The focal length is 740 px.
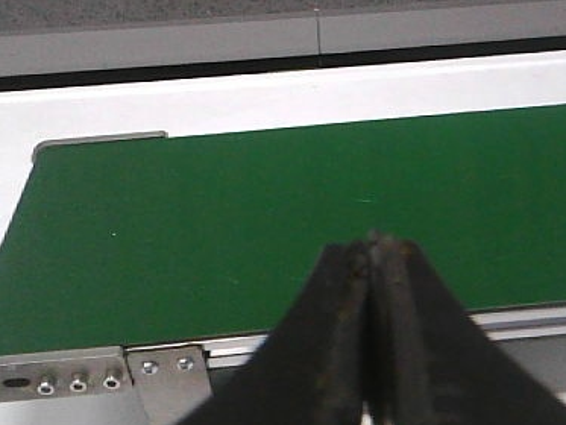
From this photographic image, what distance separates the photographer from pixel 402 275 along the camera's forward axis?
0.104 metres

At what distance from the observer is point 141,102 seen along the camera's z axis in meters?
0.611

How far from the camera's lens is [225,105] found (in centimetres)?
60.1

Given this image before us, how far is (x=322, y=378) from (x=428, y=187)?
1.102 ft

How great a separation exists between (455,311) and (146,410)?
0.996 feet

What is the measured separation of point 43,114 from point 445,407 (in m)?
0.577

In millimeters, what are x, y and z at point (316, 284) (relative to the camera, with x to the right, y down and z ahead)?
(5, 10, 104)

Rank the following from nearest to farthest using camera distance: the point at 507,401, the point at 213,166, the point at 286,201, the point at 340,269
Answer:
the point at 507,401
the point at 340,269
the point at 286,201
the point at 213,166

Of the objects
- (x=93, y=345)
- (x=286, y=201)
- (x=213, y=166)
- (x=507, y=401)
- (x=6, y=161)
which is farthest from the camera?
(x=6, y=161)

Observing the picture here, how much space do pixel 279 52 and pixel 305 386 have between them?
56.9 cm

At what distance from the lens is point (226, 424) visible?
74 millimetres

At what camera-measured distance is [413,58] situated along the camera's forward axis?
634mm

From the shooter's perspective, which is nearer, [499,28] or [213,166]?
[213,166]

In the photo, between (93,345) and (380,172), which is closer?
(93,345)

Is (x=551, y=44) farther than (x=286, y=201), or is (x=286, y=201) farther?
(x=551, y=44)

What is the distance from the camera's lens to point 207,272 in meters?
0.380

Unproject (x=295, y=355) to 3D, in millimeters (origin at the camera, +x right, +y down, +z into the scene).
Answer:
(1, 16, 86)

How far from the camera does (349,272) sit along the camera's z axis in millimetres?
107

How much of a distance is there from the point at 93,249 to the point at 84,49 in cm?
27.7

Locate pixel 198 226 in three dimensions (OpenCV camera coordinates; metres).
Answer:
(-0.045, 0.007, 0.405)

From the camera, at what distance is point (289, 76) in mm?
629

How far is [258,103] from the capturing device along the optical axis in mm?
601

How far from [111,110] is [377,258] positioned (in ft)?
1.714
